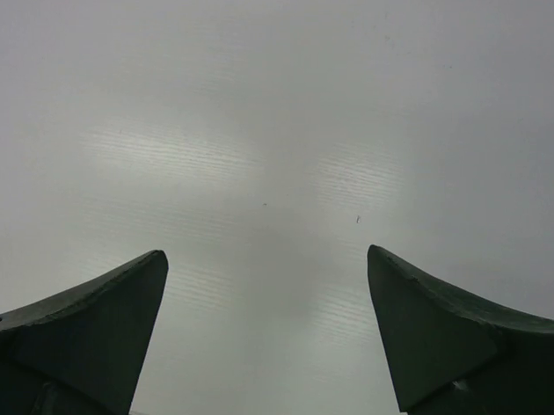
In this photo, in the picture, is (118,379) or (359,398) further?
(359,398)

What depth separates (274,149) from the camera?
1.093 feet

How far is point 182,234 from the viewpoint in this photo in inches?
13.45

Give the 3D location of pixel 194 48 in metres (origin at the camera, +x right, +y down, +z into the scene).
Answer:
(-0.081, -0.156, 0.339)

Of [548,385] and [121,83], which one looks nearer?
[548,385]

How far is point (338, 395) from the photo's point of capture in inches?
12.94

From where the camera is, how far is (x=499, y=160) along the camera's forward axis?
31.6cm

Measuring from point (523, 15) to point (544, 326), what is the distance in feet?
1.208

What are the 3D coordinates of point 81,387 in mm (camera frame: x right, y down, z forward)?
(-49, 45, 84)

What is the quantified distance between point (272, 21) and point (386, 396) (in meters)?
0.376

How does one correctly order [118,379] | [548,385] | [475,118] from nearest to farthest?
1. [548,385]
2. [118,379]
3. [475,118]

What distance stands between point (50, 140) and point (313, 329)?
32.8 centimetres

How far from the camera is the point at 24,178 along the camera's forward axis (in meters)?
0.356

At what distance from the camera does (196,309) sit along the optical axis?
342 millimetres

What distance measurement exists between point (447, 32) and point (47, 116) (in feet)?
1.323

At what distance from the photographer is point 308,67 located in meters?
0.330

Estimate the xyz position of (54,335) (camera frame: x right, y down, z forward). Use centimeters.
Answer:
(-4.9, 2.8, 7.5)

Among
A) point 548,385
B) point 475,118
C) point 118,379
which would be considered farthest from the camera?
point 475,118

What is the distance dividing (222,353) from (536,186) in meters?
0.336

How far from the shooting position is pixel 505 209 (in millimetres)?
315

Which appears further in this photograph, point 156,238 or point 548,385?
point 156,238

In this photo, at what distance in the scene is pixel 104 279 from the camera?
10.6cm

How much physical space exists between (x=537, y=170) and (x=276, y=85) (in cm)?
25.5
